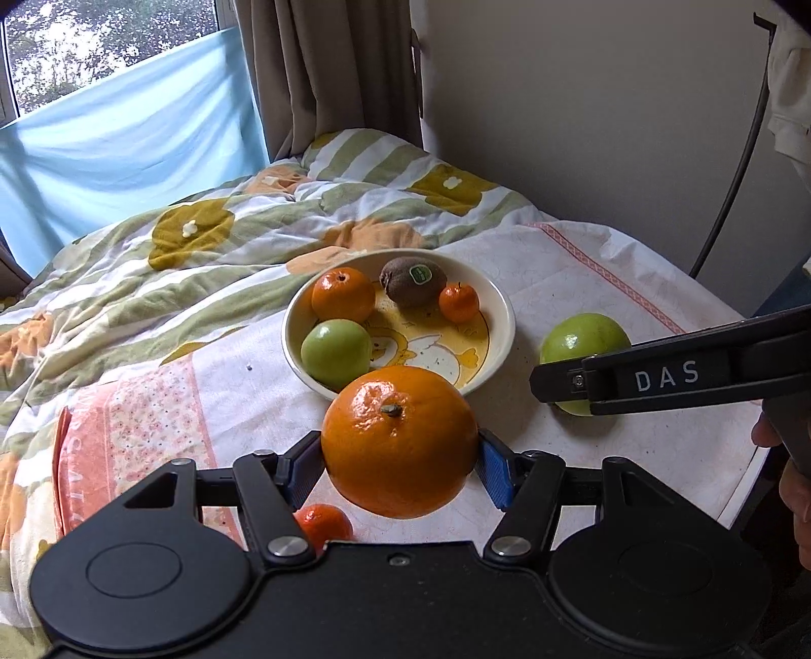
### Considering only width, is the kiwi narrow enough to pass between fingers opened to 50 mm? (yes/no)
No

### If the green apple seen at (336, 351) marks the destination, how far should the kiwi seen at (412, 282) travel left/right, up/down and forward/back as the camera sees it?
Left 57 mm, down 61 mm, back 62 mm

